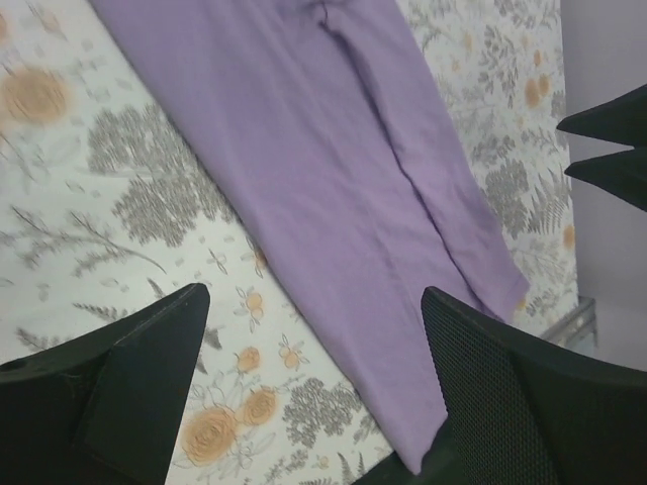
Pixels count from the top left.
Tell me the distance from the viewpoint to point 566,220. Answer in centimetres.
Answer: Maybe 62.0 centimetres.
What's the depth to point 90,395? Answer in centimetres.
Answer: Maybe 7.5 centimetres.
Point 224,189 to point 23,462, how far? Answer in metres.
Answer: 0.230 metres or so.
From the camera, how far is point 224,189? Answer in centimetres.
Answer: That's 27.9 centimetres.
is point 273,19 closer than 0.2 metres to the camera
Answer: no
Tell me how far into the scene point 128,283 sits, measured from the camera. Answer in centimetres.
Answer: Close to 24.5 centimetres.
